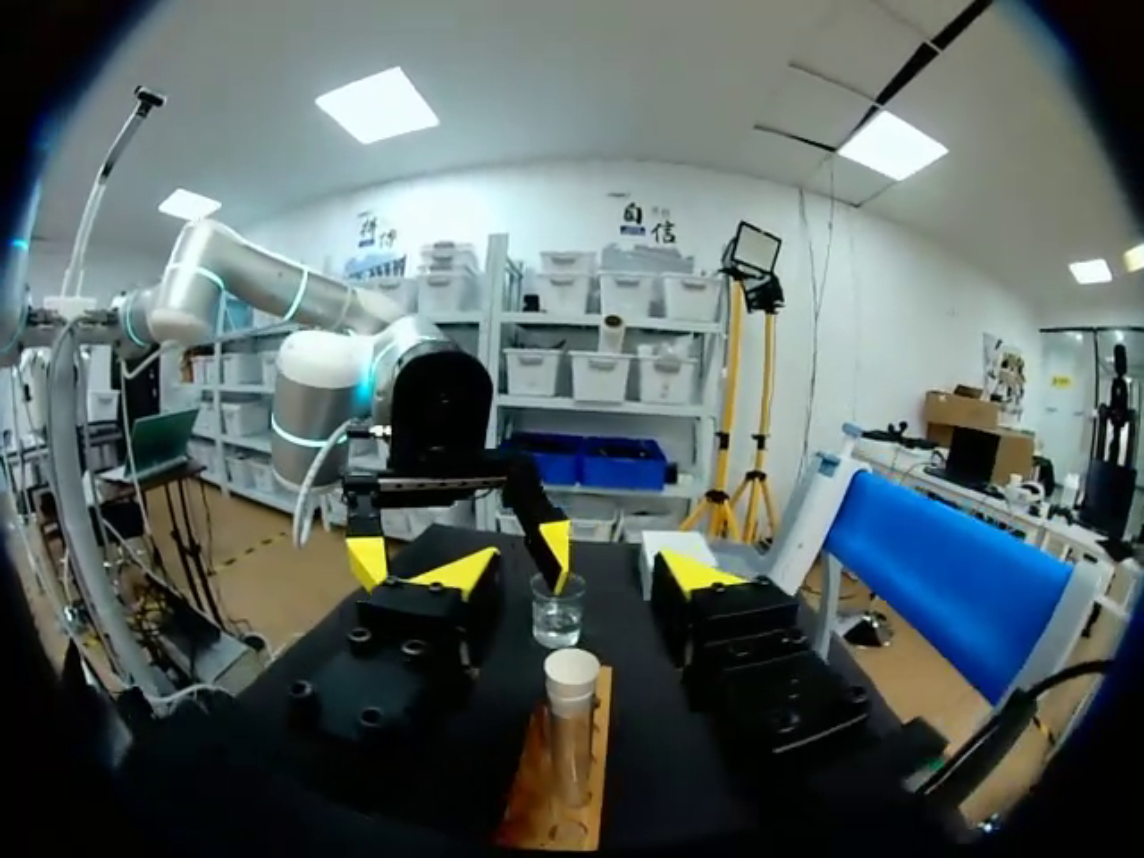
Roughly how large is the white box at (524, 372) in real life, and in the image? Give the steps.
Real span ≈ 24.4 cm
Edges: (508, 372), (556, 372)
Span in pixels = 556 − 508 = 48 px
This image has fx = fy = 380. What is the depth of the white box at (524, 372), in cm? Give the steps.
Depth = focal length × real span / span in pixels = 380 × 24.4 / 48 = 193.2 cm
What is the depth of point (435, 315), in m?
1.862
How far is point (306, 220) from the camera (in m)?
2.370
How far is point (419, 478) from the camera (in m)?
0.229
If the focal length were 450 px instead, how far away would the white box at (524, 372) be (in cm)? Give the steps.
Depth = focal length × real span / span in pixels = 450 × 24.4 / 48 = 228.8 cm
